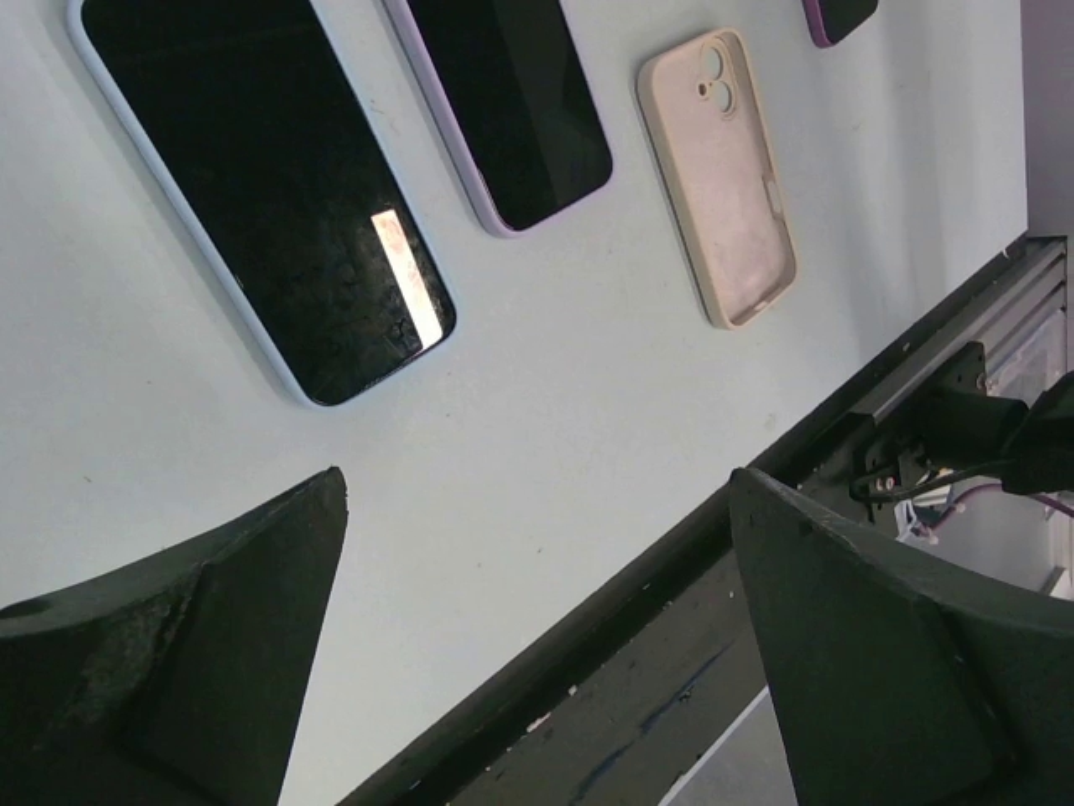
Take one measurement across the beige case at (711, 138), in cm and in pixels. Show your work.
True size: about 15.5 cm
Endpoints: (684, 44), (760, 310)
Size in the image = sqrt((760 - 684)^2 + (310 - 44)^2) = 277 px
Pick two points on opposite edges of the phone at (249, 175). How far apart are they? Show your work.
True size: about 7.3 cm
Endpoints: (181, 218), (359, 108)
Size in the image = sqrt((359 - 181)^2 + (218 - 108)^2) = 209 px
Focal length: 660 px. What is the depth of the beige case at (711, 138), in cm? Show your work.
Depth = focal length * true size / size in the image = 660 * 15.5 / 277 = 36.9 cm
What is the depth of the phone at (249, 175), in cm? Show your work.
Depth = focal length * true size / size in the image = 660 * 7.3 / 209 = 23.1 cm
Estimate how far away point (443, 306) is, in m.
0.266
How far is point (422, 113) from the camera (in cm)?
26.1
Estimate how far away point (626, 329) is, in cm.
34.0
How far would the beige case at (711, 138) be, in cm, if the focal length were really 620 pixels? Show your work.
Depth = focal length * true size / size in the image = 620 * 15.5 / 277 = 34.7 cm
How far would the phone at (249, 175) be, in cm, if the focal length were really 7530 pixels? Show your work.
Depth = focal length * true size / size in the image = 7530 * 7.3 / 209 = 263.0 cm
